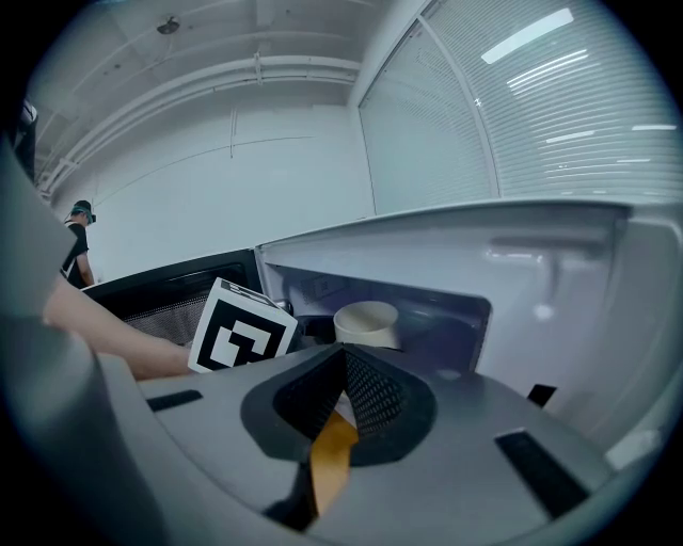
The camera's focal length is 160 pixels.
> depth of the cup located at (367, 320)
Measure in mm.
227 millimetres, roughly.
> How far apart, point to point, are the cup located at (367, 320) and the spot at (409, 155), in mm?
Close to 1203 millimetres.
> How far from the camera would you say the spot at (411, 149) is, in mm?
It's about 906 millimetres away.
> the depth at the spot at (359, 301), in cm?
44.4 centimetres.
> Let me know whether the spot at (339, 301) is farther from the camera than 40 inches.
No.
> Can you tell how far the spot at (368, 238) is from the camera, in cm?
8.2 centimetres, roughly.
